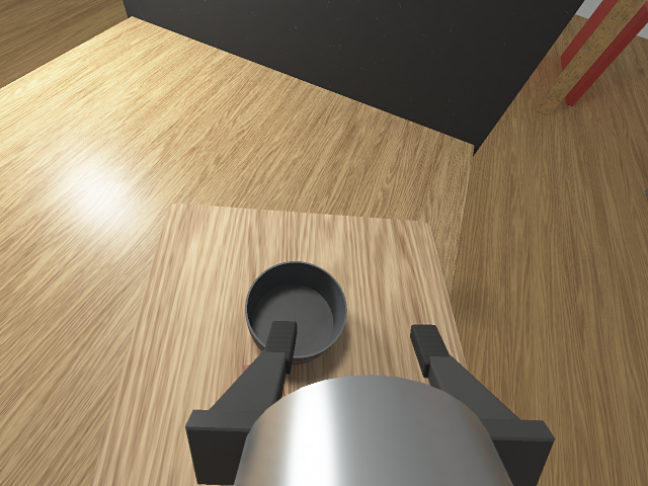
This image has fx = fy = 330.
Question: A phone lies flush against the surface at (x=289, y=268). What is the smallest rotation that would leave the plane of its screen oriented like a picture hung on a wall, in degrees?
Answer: ~3°.

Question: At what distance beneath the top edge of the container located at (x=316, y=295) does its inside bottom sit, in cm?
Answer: ~4.8 centimeters.

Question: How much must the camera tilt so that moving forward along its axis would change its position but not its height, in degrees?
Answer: ~56°.

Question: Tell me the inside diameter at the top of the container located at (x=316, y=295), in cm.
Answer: ~10.5 centimeters.

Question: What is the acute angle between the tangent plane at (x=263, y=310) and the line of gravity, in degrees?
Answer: ~90°.

